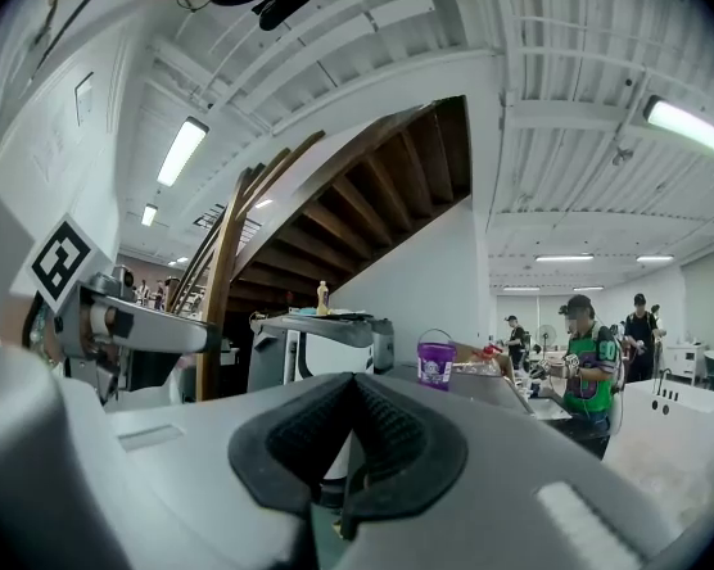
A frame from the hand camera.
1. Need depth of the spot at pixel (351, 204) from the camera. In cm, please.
Approx. 135.9 centimeters
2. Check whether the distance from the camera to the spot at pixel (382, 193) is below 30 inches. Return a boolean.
False
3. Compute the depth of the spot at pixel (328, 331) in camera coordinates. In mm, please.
Approx. 928 millimeters
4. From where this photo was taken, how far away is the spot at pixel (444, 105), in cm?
Approx. 95.7 centimeters
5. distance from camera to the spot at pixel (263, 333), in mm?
Approx. 996 millimeters
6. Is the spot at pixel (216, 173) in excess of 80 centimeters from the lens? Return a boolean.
True
